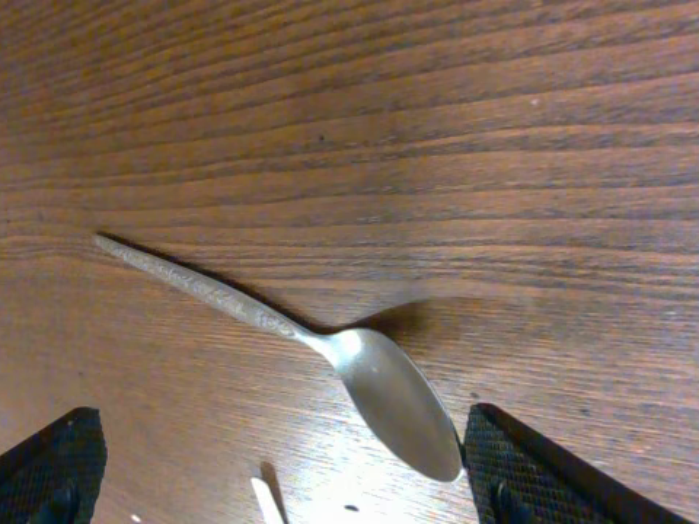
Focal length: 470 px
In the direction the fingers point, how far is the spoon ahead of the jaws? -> 2.1 centimeters
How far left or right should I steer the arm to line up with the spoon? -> right 2.7 centimeters
